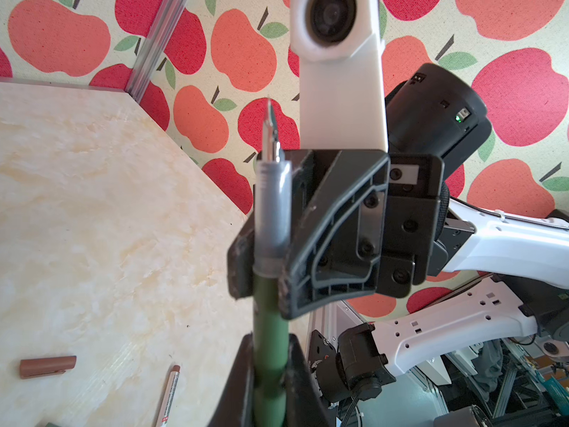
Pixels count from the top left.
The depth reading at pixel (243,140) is 65.8 cm.
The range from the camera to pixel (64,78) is 48.5 cm.
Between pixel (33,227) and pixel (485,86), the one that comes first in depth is pixel (33,227).
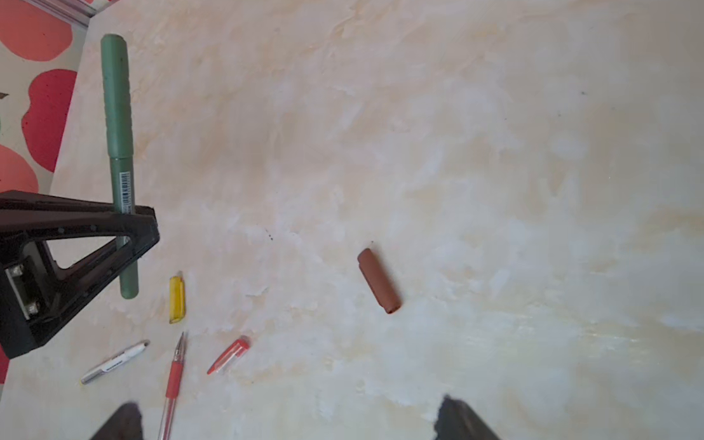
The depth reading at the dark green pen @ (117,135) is 18.5 cm.
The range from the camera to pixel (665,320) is 23.0 cm.
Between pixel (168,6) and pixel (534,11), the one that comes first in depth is pixel (534,11).
